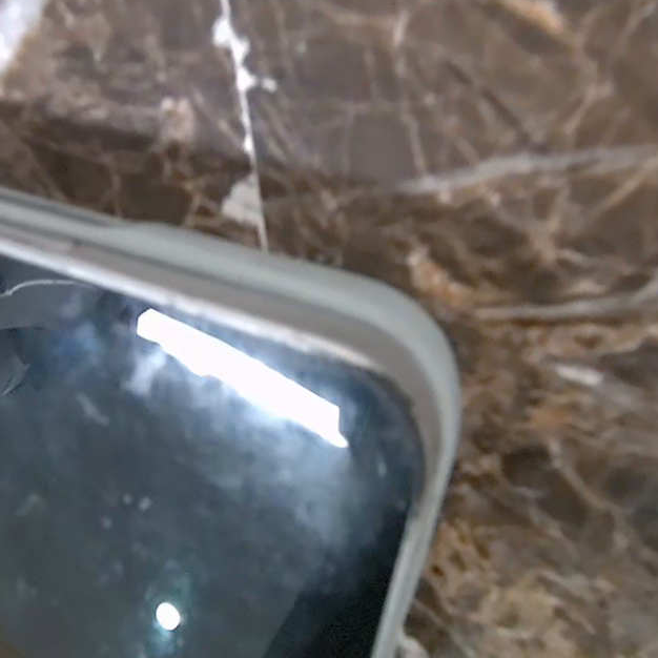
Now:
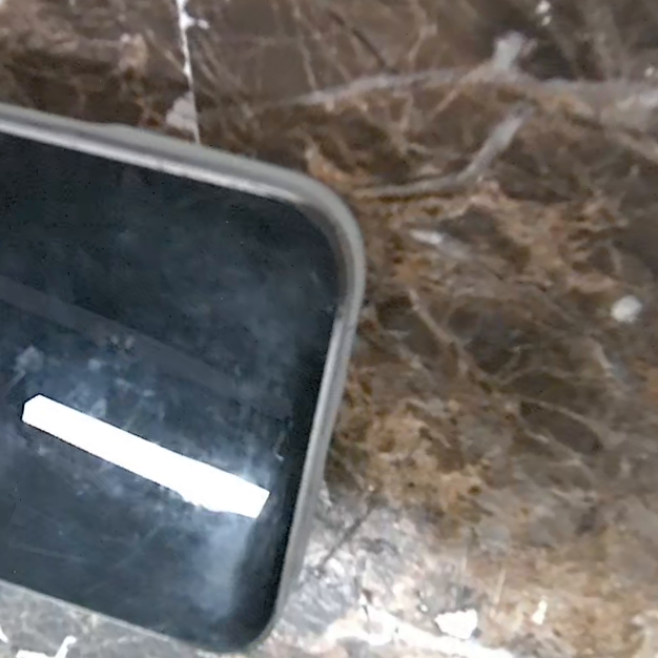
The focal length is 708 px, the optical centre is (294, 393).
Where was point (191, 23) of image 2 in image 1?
[253, 83]
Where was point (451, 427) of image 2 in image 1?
[598, 610]
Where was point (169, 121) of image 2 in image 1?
[226, 211]
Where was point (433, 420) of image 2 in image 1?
[573, 600]
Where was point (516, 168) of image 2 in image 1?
out of view
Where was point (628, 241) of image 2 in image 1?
out of view
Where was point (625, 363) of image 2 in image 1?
out of view
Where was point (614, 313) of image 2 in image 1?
out of view
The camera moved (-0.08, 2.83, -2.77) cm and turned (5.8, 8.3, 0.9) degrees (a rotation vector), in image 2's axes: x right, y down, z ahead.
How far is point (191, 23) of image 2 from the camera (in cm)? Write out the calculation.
Same point in image 1: (253, 83)
Lens distortion: small, but non-square pixels can throw off triangulation
Depth by eye ≈ 10.5 cm
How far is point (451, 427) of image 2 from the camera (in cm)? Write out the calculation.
Same point in image 1: (598, 610)
Lens distortion: small, but non-square pixels can throw off triangulation
Depth by eye ≈ 11.7 cm
